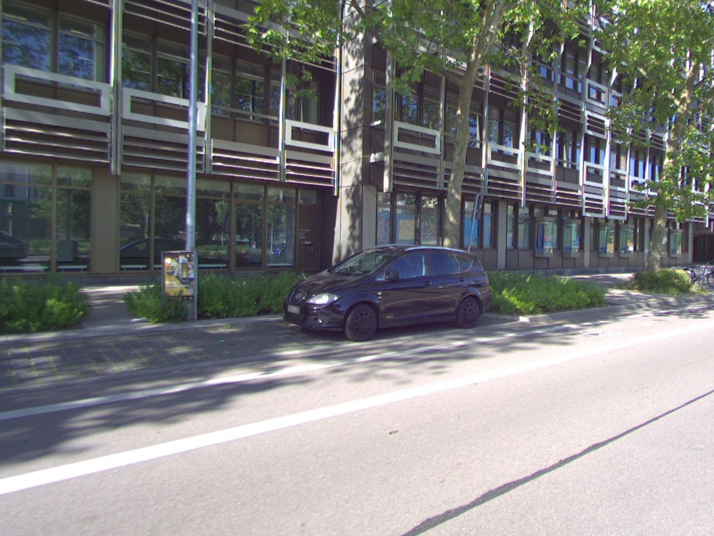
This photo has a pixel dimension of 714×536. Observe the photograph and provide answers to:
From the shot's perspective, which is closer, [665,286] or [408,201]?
[665,286]

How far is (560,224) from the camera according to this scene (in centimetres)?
2506

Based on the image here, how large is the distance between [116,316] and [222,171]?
7367 mm

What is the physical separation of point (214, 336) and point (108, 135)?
8433 millimetres

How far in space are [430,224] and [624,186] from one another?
1387 cm

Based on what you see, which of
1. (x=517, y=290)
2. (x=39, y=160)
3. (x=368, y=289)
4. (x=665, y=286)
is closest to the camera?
(x=368, y=289)

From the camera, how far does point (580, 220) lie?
25.0 m

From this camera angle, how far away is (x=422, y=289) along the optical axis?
9161 mm

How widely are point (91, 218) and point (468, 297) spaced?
445 inches

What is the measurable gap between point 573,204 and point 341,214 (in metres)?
13.7

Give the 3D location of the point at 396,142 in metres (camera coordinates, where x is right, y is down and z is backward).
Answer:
(1.34, -4.09, -16.85)

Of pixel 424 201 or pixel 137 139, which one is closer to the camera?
pixel 137 139

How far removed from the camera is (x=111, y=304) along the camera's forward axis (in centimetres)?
1131

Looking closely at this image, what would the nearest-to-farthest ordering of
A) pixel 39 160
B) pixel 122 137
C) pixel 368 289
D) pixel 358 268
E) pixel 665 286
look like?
pixel 368 289 < pixel 358 268 < pixel 39 160 < pixel 122 137 < pixel 665 286

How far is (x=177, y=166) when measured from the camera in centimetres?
1533

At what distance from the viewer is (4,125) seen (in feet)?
42.8

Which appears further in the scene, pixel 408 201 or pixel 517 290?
pixel 408 201

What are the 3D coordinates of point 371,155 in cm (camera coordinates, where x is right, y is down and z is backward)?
(51, -378, -1753)

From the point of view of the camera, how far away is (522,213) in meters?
23.1

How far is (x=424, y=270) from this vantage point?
31.1 ft

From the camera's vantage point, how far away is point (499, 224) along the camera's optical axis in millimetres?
21830

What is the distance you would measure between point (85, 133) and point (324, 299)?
33.7ft

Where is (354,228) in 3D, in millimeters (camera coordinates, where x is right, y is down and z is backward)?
(-48, -1329, -17764)
